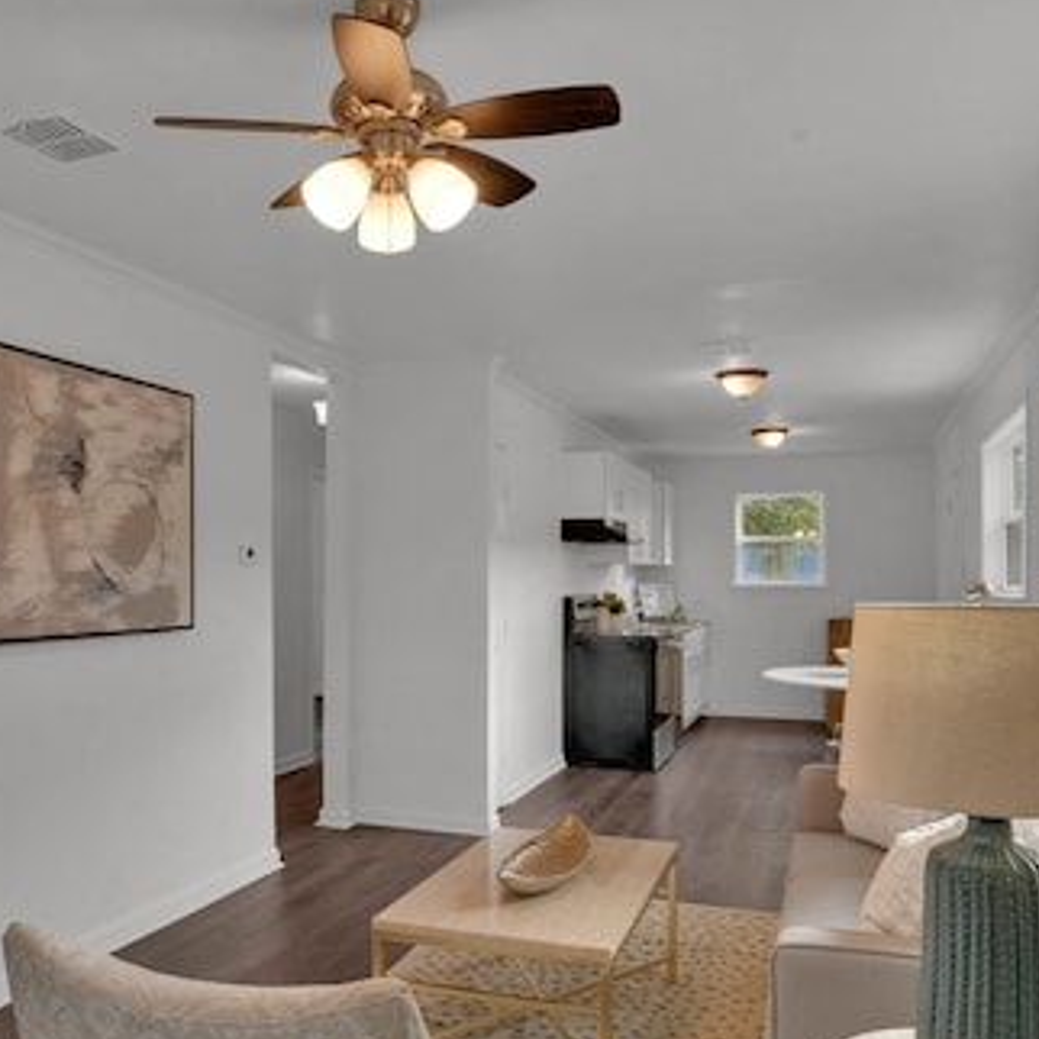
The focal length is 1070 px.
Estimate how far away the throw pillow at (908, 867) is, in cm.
231.8
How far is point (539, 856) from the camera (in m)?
3.225
